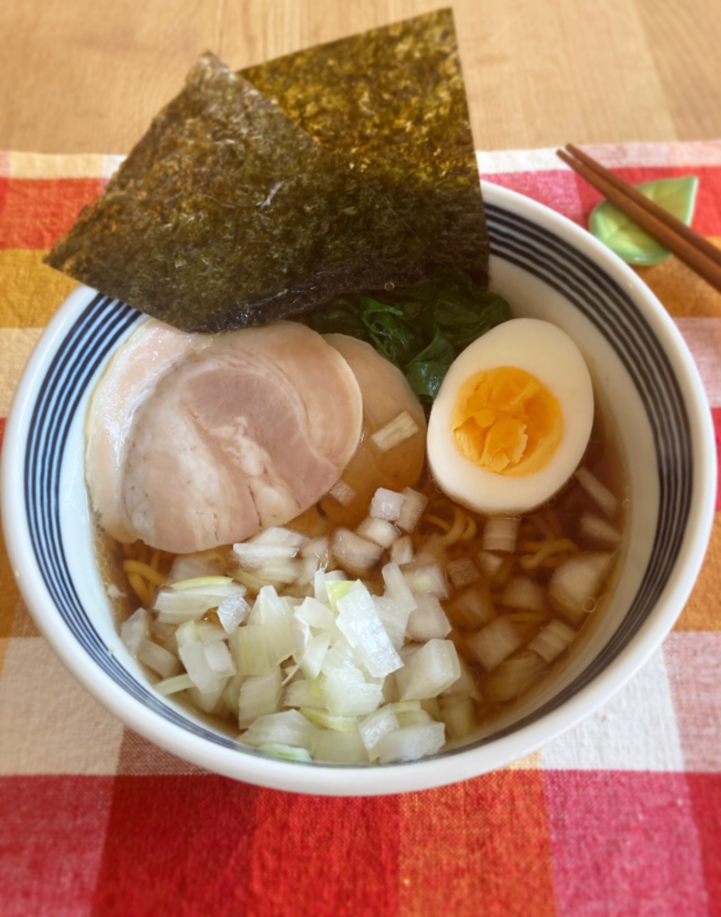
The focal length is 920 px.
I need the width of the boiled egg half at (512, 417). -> 4.5 cm
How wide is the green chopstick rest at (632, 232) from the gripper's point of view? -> 2.6 cm
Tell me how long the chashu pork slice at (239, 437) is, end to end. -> 8.7 cm
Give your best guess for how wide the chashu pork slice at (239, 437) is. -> 5.8 cm
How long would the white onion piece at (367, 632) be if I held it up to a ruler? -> 2.3 cm
